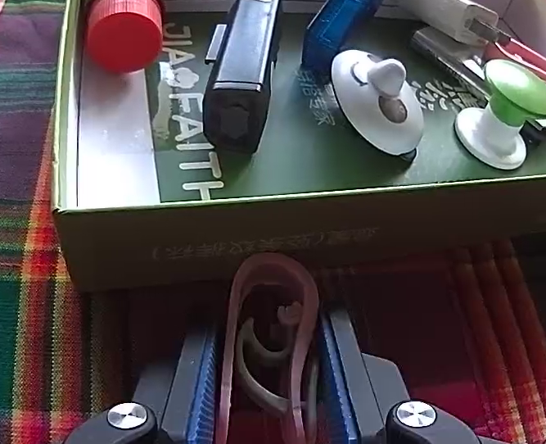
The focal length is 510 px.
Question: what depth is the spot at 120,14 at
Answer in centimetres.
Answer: 15.5 centimetres from the camera.

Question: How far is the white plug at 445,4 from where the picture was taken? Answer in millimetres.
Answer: Close to 207 millimetres.

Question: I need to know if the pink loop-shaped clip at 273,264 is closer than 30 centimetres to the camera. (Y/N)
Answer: Y

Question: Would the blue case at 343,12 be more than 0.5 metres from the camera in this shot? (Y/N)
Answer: N

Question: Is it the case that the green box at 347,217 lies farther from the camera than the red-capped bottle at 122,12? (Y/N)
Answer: N

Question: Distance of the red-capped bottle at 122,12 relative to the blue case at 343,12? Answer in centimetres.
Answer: About 8.5 centimetres.

